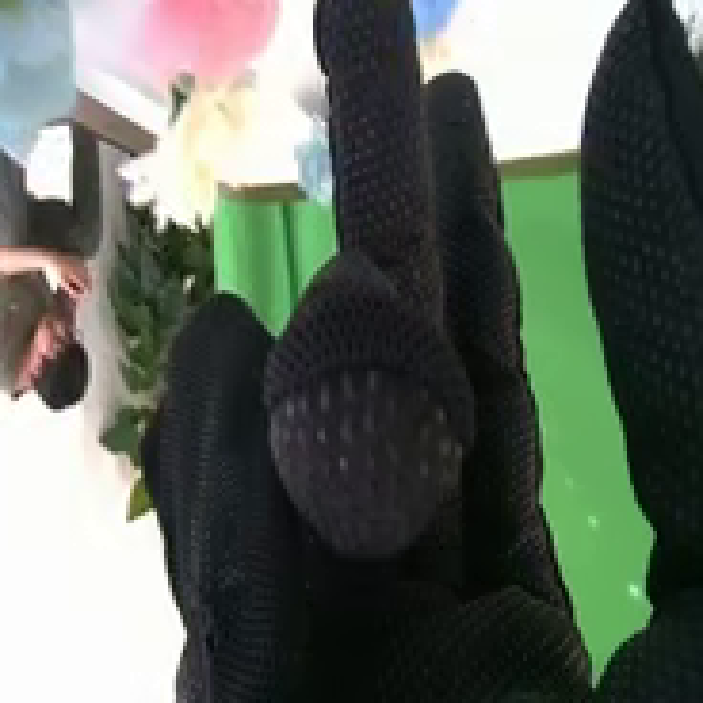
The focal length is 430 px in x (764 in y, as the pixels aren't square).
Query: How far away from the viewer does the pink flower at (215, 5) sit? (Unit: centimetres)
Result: 13 centimetres
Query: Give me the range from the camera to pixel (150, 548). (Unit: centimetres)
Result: 299 centimetres
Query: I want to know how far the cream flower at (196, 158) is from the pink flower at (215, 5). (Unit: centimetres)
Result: 9 centimetres
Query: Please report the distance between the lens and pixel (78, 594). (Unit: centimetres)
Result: 265 centimetres
